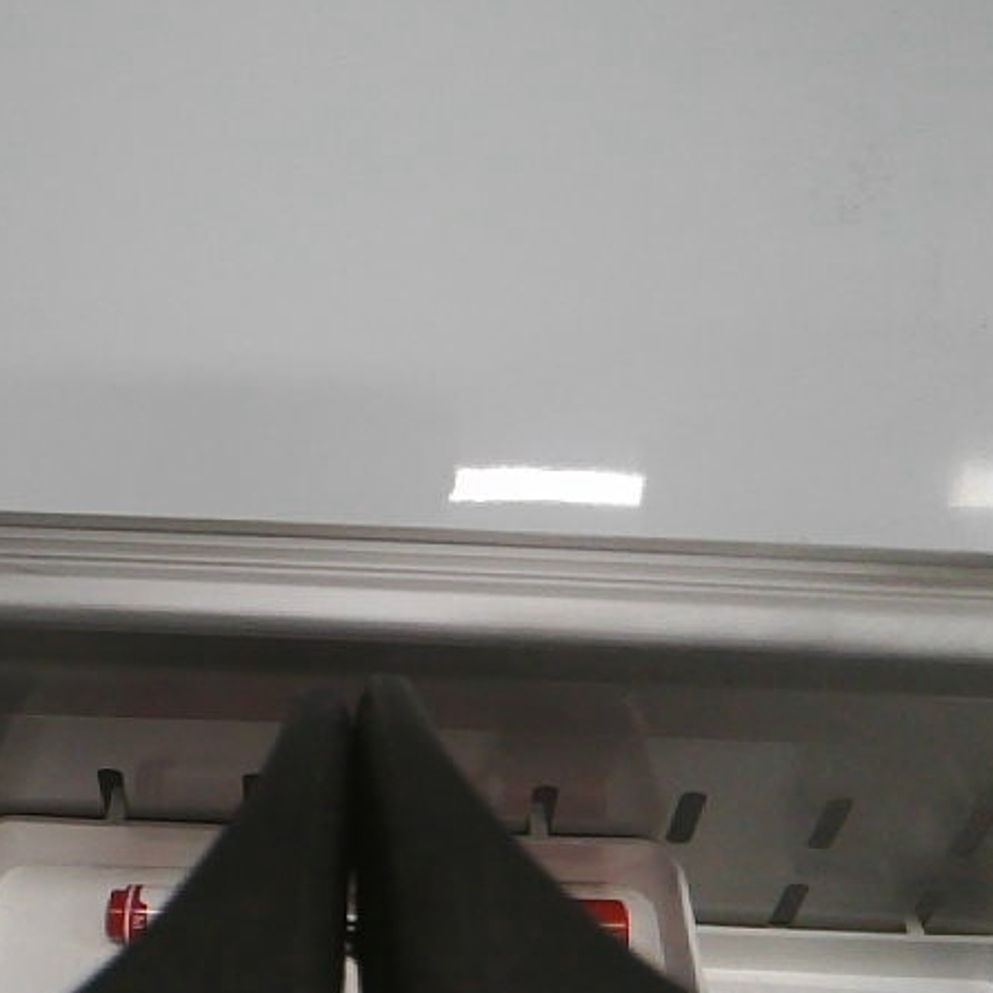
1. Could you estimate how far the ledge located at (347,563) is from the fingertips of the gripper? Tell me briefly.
Approximately 8.4 cm.
